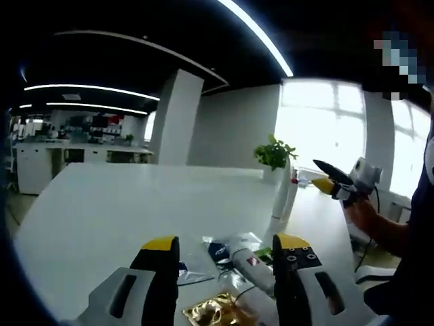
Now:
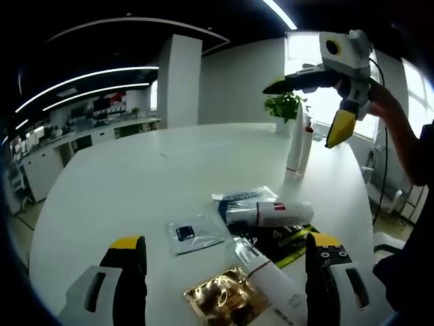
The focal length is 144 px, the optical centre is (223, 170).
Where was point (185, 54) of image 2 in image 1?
[186, 91]
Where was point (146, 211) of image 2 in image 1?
[141, 243]
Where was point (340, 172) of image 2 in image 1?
[323, 218]
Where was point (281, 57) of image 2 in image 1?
[275, 104]
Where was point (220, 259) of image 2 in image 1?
[210, 291]
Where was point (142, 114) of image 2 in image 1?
[135, 143]
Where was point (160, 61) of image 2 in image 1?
[162, 93]
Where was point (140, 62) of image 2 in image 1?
[144, 90]
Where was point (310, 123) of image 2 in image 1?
[296, 174]
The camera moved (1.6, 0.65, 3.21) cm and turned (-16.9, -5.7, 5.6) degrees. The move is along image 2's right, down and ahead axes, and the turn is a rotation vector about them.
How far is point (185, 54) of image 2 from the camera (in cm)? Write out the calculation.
Same point in image 1: (186, 91)
Lens distortion: too large to triangulate
Depth ≈ 222.4 cm
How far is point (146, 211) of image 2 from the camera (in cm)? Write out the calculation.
Same point in image 1: (141, 243)
Lens distortion: too large to triangulate
Depth ≈ 20.2 cm
